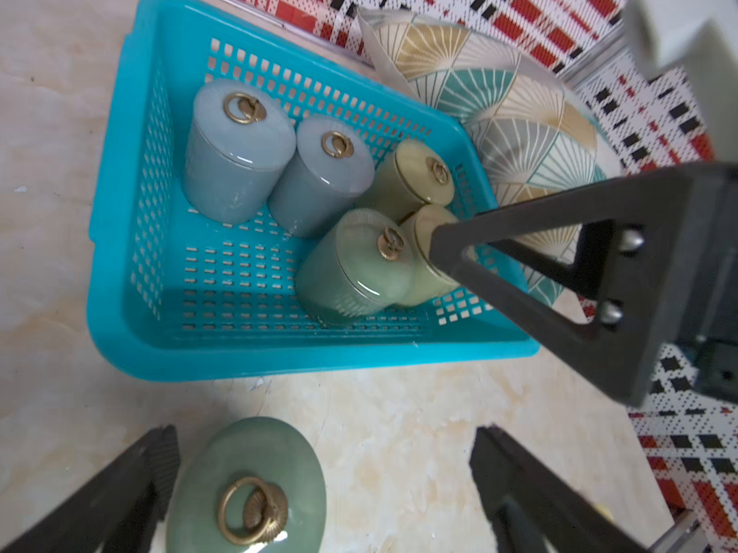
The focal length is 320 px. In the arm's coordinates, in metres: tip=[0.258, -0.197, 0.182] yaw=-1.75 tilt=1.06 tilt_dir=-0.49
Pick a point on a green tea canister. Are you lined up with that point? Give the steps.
Green tea canister: pixel (248, 485)
Where the gripper would land if it went straight down: (240, 449)
Error right in the image ≈ 0.006 m
Error up in the image ≈ -0.014 m
Image right, in the arm's axes = (cos(yaw), sin(yaw)) = (cos(-1.75), sin(-1.75)) = (-0.178, -0.984)
Image up, in the arm's axes = (-sin(yaw), cos(yaw)) = (0.984, -0.178)
Move = error right · image right + error up · image up = 0.006 · (-0.178, -0.984) + (-0.014) · (0.984, -0.178) = (-0.015, -0.003) m
Goal = tip + move = (0.258, -0.197) + (-0.015, -0.003) = (0.243, -0.200) m
Distance to move = √((-0.015)² + (-0.003)²) = 0.015 m
Lined up (within 0.02 m)? 0.015 < 0.02, so yes
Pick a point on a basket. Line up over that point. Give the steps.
Basket: pixel (307, 363)
Where the gripper would land if it went straight down: (240, 449)
Error right in the image ≈ 0.028 m
Error up in the image ≈ 0.039 m
Image right, in the arm's axes = (cos(yaw), sin(yaw)) = (cos(-1.75), sin(-1.75)) = (-0.178, -0.984)
Image up, in the arm's axes = (-sin(yaw), cos(yaw)) = (0.984, -0.178)
Move = error right · image right + error up · image up = 0.028 · (-0.178, -0.984) + 0.039 · (0.984, -0.178) = (0.033, -0.034) m
Goal = tip + move = (0.258, -0.197) + (0.033, -0.034) = (0.291, -0.231) m
Distance to move = √(0.033² + (-0.034)²) = 0.047 m
Lined up before the move (within 0.02 m)? 0.047 ≥ 0.02, so no
